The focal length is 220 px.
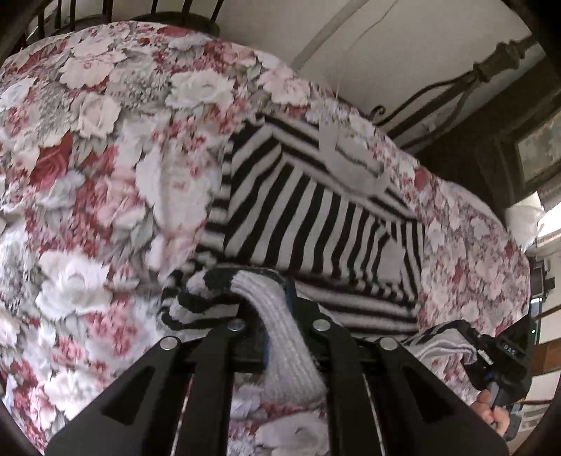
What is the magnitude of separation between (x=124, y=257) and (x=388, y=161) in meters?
0.440

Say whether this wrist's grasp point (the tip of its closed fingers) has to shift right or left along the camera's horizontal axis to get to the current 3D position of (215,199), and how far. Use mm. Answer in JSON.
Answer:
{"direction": "left", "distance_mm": 67}

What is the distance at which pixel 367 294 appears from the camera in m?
0.294

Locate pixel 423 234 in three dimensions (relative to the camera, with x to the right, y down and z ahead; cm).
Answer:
(32.1, 0.0, 39.7)

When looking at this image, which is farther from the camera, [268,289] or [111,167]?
[111,167]

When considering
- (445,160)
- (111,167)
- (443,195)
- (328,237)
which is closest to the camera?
(111,167)

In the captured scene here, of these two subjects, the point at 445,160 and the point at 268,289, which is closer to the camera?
the point at 268,289

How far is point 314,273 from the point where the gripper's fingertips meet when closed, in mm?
140

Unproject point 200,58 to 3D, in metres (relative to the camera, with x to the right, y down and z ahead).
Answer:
(-0.111, -0.255, 0.224)

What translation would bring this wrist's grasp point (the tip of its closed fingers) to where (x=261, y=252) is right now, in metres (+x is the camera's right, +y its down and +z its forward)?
(-0.017, -0.015, 0.108)

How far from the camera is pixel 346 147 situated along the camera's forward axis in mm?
315

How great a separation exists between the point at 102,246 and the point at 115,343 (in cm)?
9.7

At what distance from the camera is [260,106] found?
267mm

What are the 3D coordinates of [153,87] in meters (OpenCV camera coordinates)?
(-0.157, -0.186, 0.196)

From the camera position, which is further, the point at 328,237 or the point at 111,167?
the point at 328,237

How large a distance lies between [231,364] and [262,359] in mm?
12

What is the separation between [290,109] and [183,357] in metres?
0.327

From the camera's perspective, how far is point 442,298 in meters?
0.390

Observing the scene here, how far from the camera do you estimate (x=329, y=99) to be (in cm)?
33.4

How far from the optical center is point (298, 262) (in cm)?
25.5

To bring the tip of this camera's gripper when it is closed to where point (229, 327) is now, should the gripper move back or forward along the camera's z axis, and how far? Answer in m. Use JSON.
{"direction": "back", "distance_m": 0.049}

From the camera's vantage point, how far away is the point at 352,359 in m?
0.062

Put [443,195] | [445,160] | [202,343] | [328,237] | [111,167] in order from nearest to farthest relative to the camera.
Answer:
[202,343], [111,167], [328,237], [443,195], [445,160]

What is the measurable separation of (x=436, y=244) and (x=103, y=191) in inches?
24.10

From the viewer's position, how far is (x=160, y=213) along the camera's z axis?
0.201m

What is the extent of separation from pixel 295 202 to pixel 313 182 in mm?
43

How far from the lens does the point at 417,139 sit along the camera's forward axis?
29.62 inches
